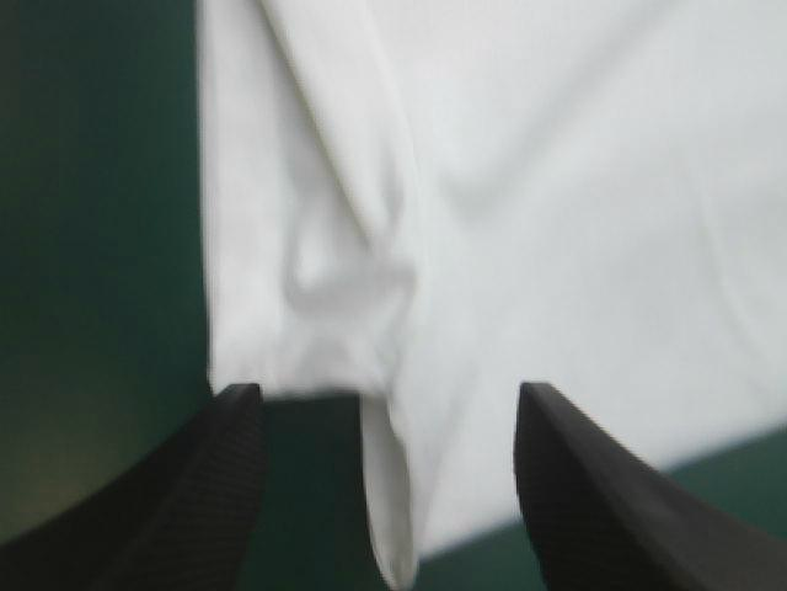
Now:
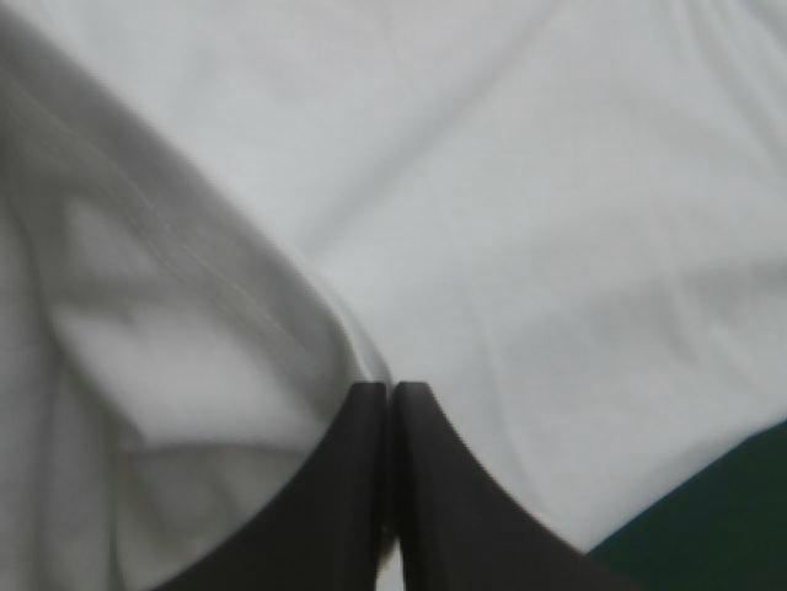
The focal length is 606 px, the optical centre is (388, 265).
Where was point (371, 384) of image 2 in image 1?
on the gripper
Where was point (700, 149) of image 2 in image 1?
out of view
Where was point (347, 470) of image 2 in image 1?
on the gripper
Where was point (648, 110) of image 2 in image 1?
out of view
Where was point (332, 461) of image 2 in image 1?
on the gripper
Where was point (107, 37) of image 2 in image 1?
out of view
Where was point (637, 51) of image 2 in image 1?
out of view
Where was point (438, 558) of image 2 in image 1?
on the gripper
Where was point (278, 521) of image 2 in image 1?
on the gripper
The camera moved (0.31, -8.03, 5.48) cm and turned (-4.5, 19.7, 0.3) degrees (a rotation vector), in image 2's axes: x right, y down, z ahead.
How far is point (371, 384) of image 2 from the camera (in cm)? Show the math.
In image 1: it moves with the camera, so can't triangulate
Estimated depth ≈ 11.4 cm
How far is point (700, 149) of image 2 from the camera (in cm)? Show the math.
In image 1: out of view, so can't triangulate
Estimated depth ≈ 26.0 cm
